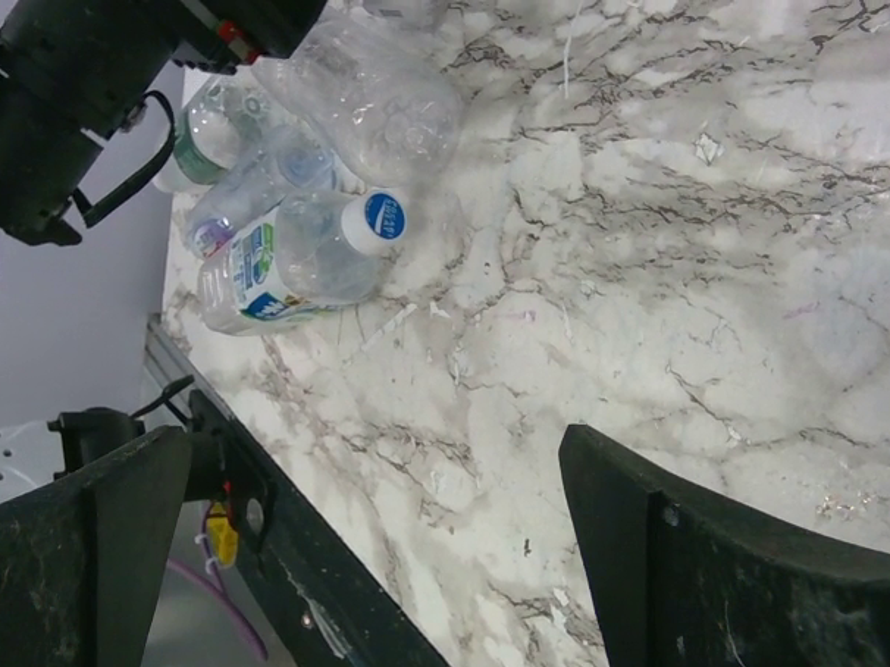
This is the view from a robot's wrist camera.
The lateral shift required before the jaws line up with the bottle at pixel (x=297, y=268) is 0.047 metres to the left.
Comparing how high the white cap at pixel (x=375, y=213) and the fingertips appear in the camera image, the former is higher.
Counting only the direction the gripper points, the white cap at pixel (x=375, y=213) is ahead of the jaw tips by 0.182 metres.
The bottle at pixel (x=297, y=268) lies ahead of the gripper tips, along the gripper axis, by 0.181 metres.
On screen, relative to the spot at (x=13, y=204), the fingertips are lower.
